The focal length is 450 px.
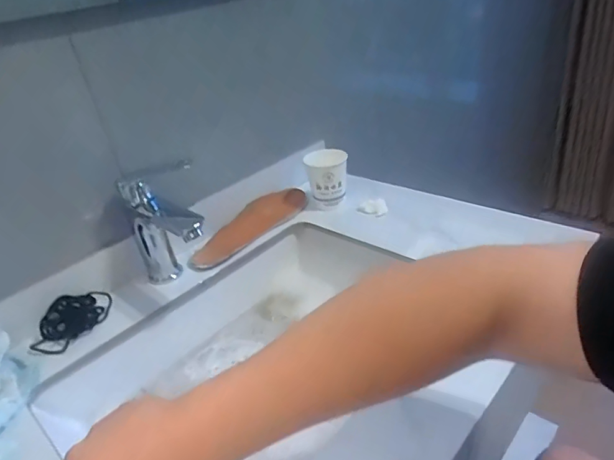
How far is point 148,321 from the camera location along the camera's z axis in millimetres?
607

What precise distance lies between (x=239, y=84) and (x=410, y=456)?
0.693 m

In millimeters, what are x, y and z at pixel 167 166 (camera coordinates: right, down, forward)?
(-304, -139, 983)

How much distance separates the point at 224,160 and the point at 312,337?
73.5cm

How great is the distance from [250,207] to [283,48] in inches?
11.32

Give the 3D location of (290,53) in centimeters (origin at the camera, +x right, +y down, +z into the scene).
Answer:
(-2.9, -31.8, 81.1)

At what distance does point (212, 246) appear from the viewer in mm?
713

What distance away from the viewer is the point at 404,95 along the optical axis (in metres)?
0.961

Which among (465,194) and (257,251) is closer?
(257,251)

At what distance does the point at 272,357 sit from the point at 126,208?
1.249 feet

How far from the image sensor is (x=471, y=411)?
406 millimetres

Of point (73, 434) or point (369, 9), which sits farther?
point (369, 9)

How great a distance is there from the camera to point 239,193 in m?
0.814

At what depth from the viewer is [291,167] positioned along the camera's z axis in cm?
81.7

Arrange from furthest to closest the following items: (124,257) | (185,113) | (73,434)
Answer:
(185,113) > (124,257) > (73,434)

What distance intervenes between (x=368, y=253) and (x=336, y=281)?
83 millimetres

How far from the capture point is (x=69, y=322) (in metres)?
0.584

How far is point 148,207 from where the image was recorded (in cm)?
59.3

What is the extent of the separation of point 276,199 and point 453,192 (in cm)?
130.2

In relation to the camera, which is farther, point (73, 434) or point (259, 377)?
point (73, 434)

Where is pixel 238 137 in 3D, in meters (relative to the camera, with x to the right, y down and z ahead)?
(-0.141, -0.190, 0.927)

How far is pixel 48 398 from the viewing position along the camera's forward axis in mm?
522

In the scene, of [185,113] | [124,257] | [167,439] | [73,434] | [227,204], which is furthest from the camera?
[185,113]
